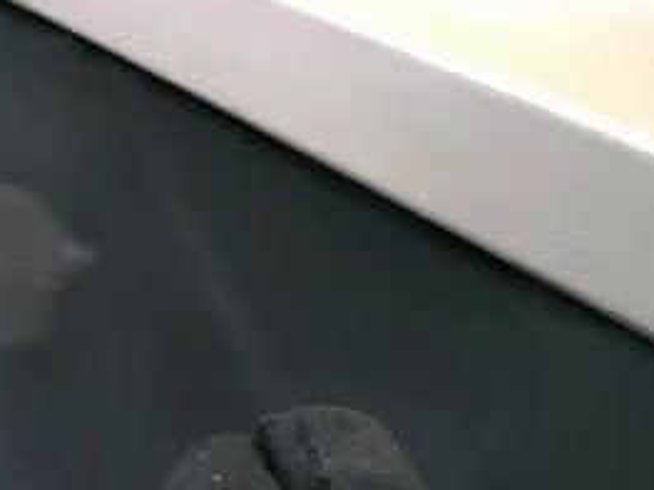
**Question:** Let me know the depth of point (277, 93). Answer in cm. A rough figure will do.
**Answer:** 26 centimetres

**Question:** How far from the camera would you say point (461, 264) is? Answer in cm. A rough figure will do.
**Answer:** 23 centimetres

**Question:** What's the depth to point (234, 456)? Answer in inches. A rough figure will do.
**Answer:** 3 inches

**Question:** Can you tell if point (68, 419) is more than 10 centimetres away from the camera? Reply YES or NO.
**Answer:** YES

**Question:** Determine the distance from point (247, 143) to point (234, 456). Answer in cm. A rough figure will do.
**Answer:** 19 centimetres

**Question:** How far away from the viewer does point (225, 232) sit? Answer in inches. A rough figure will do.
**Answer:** 9 inches

